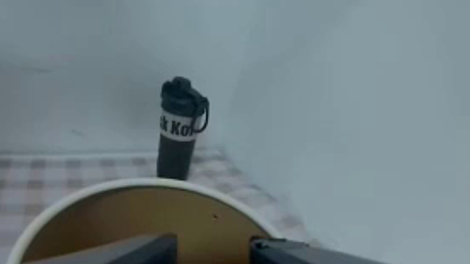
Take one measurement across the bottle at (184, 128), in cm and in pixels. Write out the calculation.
Physical span ≈ 8.4 cm
Opposite edges: (161, 127), (203, 130)
Apparent span = √((203 − 161)² + (130 − 127)²) = 42 px
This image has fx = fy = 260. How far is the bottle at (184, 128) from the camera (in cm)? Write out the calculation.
Depth = focal length × physical span ÷ apparent span = 260 × 8.4 ÷ 42 = 52.0 cm
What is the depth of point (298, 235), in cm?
43.8
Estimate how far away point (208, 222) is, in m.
0.224
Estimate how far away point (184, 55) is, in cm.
61.8
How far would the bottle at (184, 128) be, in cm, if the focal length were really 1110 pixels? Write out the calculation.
Depth = focal length × physical span ÷ apparent span = 1110 × 8.4 ÷ 42 = 222.0 cm
